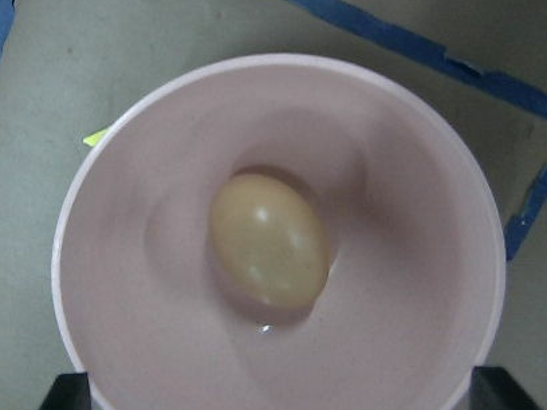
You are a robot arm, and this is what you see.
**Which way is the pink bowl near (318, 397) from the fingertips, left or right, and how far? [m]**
0.02 right

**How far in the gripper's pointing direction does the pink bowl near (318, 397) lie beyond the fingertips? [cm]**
8

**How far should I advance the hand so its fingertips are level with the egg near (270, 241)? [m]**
0.07

